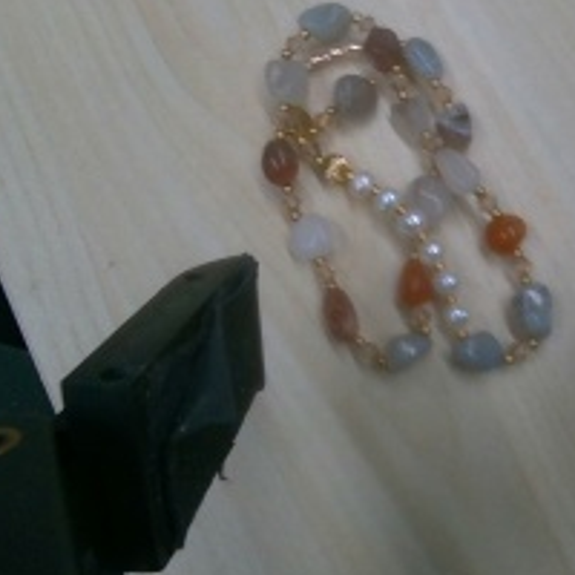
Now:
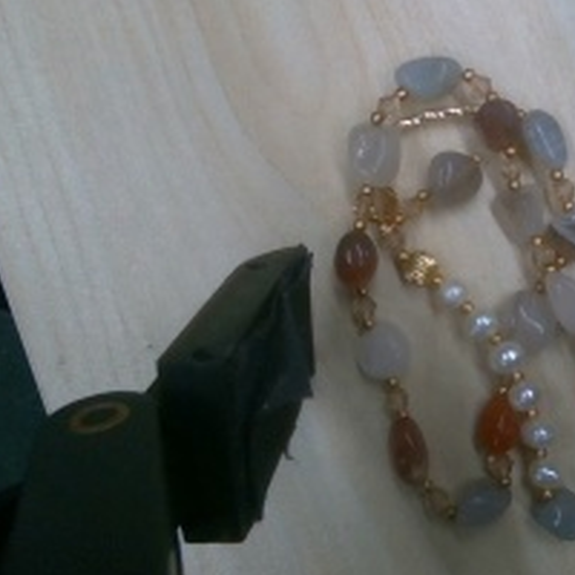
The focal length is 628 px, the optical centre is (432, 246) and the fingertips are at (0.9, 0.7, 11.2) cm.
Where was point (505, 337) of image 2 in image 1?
[409, 208]
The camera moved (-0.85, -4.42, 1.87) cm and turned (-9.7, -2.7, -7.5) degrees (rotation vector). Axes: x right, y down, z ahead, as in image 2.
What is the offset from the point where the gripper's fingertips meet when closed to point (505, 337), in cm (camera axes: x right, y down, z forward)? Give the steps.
Match in image 1: (409, 208)
Lens distortion: small
Corrected for the turn = (409, 208) rotated by (9.7, 2.7, 7.5) degrees = (451, 99)
Disparity in y = 99 − 337 = -238 px
Pixels from centre = 99 − 246 = -147 px
Depth = (focal length × move down − pixels from centre × move ahead) / disparity = (628 × (-4.42) − (-147) × 1.87) / (-238) = (-2775.76 − (-274.89)) / (-238) = -2500.87 / (-238) = 10.5 cm
Right of the camera = (x − centre x) × depth / focal length = (505 − 432) × 10.5 / 628 = 1.2 cm
Down from the camera = (y − centre y) × depth / focal length = (337 − 246) × 10.5 / 628 = 1.5 cm
From the fingertips = (right, down, depth) − fingertips = (1.2, 1.5, 10.5) − (0.9, 0.7, 11.2) = (0.3, 0.8, -0.7) cm
Between the fingers? yes
